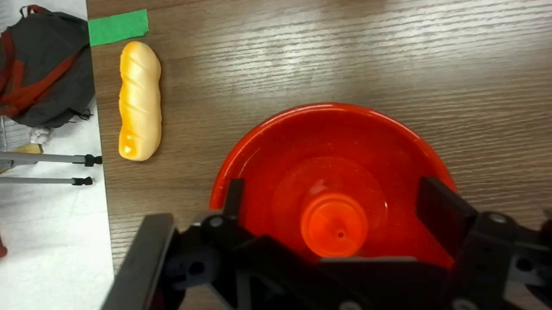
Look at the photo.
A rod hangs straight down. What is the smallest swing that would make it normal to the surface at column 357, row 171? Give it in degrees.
~6 deg
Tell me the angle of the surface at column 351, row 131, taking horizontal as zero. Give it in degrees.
~65 deg
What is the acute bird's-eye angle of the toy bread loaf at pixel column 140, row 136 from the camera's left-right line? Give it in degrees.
~88 deg
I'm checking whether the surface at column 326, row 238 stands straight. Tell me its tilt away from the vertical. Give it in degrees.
~84 deg
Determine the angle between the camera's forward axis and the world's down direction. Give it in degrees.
~10 deg
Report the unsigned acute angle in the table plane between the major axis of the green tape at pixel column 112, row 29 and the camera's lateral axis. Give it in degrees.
~7 deg
